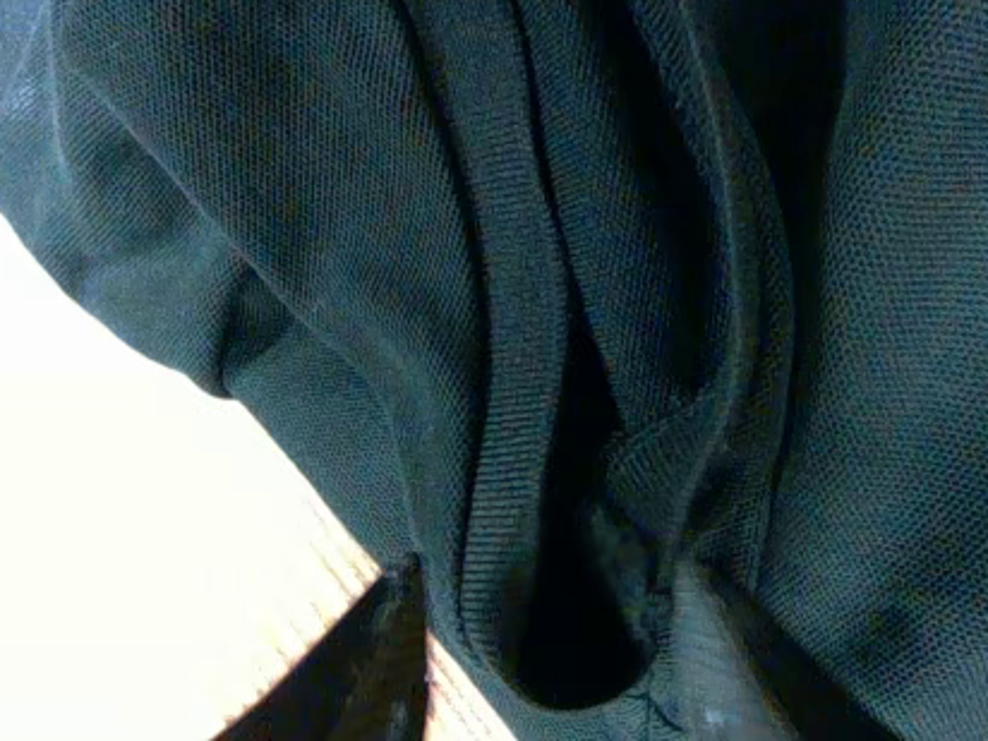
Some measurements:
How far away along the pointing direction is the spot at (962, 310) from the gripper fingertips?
approximately 0.5 in
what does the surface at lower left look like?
bright, washed-out white, maybe wood
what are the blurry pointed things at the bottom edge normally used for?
gripping objects
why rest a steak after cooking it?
so it keeps its juices
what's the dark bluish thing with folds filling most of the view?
fabric, maybe a garment
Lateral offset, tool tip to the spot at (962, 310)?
1.9 in right
